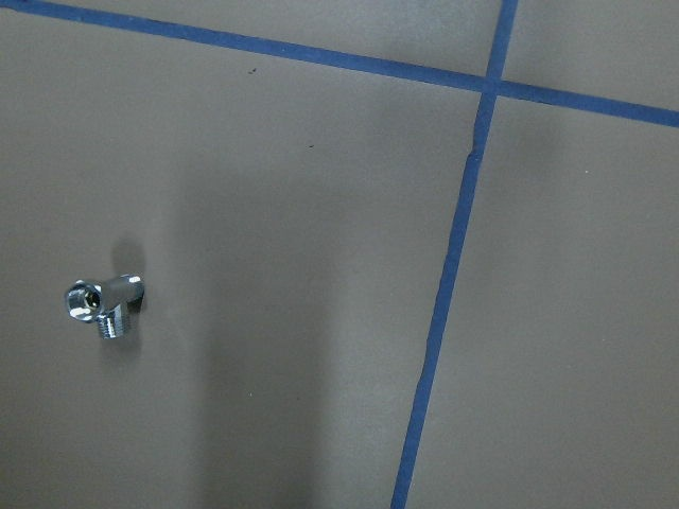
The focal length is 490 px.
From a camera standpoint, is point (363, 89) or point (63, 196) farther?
point (63, 196)

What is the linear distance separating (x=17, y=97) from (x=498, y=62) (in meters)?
0.337

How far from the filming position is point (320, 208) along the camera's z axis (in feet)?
1.114

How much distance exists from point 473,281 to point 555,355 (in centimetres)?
7.5

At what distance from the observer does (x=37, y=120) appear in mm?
350

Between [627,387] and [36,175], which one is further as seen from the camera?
[36,175]

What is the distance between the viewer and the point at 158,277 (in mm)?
352

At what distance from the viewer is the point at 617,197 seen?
0.324m

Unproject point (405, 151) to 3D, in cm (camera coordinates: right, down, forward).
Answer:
(4.4, -6.9, 33.2)

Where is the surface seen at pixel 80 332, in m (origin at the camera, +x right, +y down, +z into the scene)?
(-0.191, 0.058, 0.360)

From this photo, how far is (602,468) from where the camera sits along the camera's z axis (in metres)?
0.337

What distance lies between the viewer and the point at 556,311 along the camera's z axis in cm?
33.2

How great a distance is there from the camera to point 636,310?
1.076ft

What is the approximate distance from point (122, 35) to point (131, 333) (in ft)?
0.693

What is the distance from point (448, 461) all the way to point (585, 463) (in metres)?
0.093

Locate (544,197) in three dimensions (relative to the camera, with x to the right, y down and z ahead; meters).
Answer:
(0.136, -0.037, 0.327)

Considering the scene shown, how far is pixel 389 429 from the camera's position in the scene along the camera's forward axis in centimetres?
34.7

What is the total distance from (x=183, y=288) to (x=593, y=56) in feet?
1.047

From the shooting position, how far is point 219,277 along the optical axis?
0.349 m

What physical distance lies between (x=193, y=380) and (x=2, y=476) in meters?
0.172

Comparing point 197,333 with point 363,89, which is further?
point 197,333
